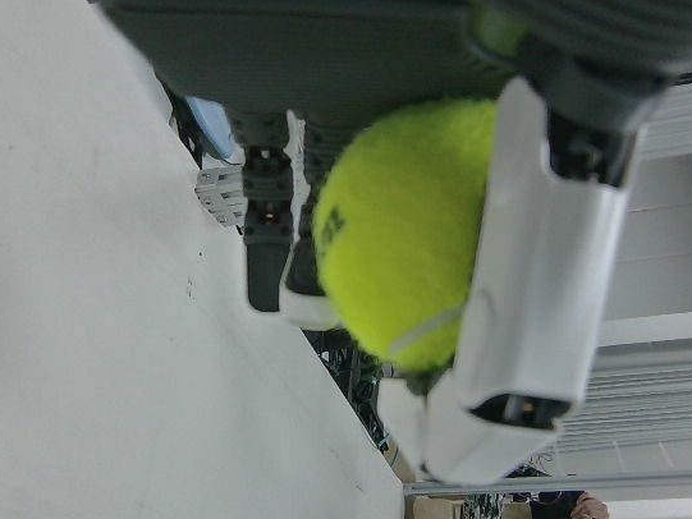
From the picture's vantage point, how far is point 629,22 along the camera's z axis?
0.068 metres

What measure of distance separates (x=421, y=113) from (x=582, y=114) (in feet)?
0.115

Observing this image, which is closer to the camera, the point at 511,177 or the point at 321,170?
the point at 511,177

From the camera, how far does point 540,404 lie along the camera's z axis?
96 mm

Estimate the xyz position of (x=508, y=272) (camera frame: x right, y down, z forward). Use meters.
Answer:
(0.025, 0.002, 0.091)

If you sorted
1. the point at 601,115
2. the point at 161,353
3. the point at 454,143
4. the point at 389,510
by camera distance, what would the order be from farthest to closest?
the point at 389,510 → the point at 161,353 → the point at 454,143 → the point at 601,115

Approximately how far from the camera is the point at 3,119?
14.97 inches

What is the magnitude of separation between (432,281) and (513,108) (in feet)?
0.112

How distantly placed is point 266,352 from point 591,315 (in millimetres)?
687

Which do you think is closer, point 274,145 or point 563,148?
point 563,148

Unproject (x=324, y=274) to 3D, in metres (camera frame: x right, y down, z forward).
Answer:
(-0.004, 0.003, 0.122)

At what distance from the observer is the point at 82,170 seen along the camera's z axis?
0.450m

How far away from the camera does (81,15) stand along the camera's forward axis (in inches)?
18.61

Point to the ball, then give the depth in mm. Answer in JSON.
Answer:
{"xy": [411, 230], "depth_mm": 108}

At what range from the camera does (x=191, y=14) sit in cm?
9.0

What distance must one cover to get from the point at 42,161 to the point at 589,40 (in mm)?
417

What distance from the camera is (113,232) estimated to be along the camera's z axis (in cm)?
47.7

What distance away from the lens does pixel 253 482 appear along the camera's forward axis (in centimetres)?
66.9
